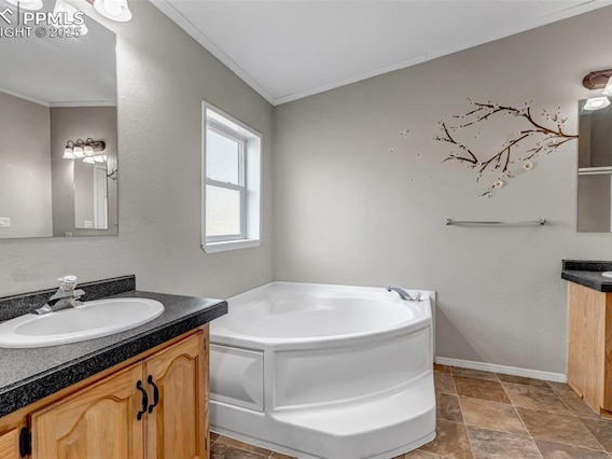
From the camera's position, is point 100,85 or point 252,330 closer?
point 100,85

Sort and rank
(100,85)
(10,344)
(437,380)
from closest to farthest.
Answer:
1. (10,344)
2. (100,85)
3. (437,380)

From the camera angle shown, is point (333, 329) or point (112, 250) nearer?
point (112, 250)

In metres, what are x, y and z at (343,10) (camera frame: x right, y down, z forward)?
(0.24, -1.45, 2.18)

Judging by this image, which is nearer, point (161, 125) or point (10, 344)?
point (10, 344)

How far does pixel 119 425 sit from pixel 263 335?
1.75 meters

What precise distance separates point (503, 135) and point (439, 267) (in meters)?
1.21

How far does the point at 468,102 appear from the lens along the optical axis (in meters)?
2.83

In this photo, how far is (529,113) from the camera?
2681 millimetres

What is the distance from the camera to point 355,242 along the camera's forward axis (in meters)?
3.16

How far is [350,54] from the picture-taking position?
8.93 feet

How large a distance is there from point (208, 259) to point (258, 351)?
0.85 m

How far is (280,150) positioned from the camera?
11.2ft

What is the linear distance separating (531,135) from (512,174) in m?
0.33

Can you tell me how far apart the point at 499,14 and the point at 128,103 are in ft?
8.75

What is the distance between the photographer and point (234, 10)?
6.62 feet

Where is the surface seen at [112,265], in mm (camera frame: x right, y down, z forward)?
(-971, 182, 1606)

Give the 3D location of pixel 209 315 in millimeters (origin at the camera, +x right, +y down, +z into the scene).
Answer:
(-404, 358, 1350)

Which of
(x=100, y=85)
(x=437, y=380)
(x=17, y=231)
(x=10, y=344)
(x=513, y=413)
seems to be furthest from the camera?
(x=437, y=380)

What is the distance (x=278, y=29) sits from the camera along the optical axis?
2.28m

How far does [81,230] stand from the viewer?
1462 millimetres

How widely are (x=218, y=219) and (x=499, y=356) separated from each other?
262 centimetres

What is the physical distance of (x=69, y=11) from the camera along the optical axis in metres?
1.41
